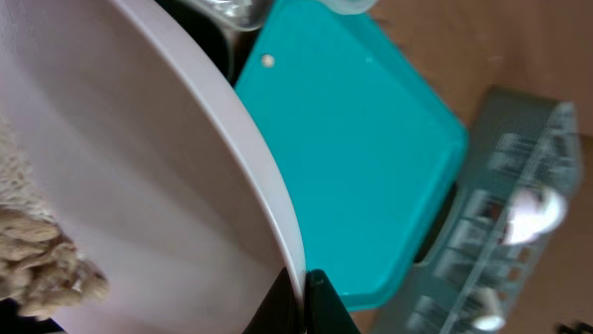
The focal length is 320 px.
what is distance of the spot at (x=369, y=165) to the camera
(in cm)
37.4 centimetres
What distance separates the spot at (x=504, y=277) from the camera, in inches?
28.1 inches
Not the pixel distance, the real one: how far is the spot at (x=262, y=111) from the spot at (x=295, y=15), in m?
0.076 metres
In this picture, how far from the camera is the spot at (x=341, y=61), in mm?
289 millimetres
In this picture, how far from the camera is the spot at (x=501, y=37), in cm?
47.5 centimetres
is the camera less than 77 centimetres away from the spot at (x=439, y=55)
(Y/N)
Y
